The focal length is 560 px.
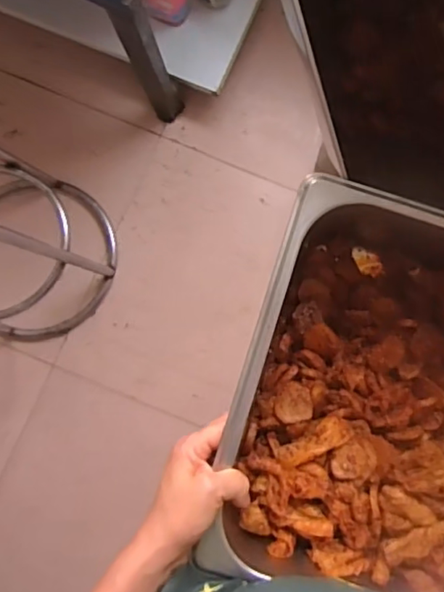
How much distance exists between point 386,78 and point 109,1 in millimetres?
518

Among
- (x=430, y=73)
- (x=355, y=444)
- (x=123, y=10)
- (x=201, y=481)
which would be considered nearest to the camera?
(x=201, y=481)

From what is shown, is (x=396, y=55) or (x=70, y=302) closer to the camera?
(x=396, y=55)

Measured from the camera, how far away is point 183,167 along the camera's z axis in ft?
4.480

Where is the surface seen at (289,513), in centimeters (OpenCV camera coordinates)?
(5.9, 18.0, 47.8)

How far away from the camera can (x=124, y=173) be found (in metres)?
1.355

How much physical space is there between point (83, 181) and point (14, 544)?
31.35 inches

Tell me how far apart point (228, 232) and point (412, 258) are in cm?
85.5

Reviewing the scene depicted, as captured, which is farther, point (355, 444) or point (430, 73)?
point (430, 73)

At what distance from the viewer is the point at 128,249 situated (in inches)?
52.95

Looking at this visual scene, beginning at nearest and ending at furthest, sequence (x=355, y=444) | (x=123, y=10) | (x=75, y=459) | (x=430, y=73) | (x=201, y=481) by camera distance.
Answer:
(x=201, y=481) < (x=355, y=444) < (x=430, y=73) < (x=123, y=10) < (x=75, y=459)

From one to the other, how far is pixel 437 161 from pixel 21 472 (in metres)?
1.118

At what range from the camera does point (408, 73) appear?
0.576 metres

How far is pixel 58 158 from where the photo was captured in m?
1.377

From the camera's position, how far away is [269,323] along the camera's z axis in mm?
445

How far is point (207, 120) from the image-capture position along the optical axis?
136.2cm

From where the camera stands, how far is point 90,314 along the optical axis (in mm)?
1332

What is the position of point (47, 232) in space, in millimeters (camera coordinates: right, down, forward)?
(-425, -163, 1469)

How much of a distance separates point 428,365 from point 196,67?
0.984 m

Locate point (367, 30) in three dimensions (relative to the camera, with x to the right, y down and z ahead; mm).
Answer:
(156, -286, 567)

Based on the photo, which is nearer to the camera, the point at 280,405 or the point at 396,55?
the point at 280,405

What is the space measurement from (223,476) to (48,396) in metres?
0.966

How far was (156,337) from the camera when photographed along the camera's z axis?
1.356 m
